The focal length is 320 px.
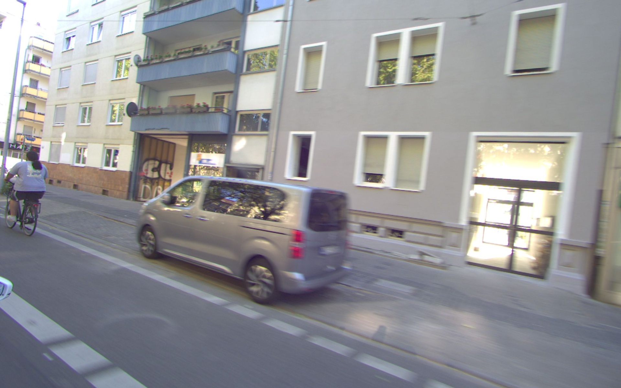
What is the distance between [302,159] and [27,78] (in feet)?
141

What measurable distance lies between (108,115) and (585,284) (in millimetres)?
24683

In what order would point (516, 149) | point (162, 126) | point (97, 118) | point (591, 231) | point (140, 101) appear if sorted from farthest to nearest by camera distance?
point (97, 118)
point (140, 101)
point (162, 126)
point (516, 149)
point (591, 231)

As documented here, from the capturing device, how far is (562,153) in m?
9.91

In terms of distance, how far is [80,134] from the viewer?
22.3 metres

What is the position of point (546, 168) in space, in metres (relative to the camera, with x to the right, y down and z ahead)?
(9.78, -1.37, 13.31)

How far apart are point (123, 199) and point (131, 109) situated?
5116 millimetres

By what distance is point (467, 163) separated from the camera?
9.33 meters

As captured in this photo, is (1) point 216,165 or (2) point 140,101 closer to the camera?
(1) point 216,165

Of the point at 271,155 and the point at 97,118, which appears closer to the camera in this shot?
the point at 271,155

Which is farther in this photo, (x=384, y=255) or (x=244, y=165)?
(x=244, y=165)

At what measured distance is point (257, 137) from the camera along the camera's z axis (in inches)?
546

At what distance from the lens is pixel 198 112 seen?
49.2 ft

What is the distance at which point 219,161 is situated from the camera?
49.1 ft

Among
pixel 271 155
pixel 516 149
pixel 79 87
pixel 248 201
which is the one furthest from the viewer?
pixel 79 87

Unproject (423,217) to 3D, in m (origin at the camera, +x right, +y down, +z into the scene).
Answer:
(3.46, 0.45, 9.86)

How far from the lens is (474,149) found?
9.35 m

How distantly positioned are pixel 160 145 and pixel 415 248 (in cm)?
1640

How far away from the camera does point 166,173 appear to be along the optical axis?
20015mm

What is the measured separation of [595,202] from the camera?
25.6 ft

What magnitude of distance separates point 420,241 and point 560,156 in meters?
5.41

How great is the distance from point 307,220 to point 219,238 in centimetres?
171

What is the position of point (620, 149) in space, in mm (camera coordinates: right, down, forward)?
(7535, -1245, 7795)
